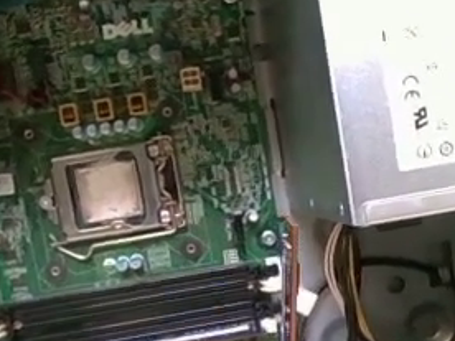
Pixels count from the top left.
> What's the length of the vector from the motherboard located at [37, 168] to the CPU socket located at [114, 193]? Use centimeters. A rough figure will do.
4 cm.
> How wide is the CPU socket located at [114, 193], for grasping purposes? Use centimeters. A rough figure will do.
5 cm.
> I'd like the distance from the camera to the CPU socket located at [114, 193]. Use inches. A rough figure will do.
14 in.
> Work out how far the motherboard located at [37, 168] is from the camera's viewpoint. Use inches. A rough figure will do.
14 in.
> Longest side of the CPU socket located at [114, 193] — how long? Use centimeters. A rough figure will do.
7 cm.
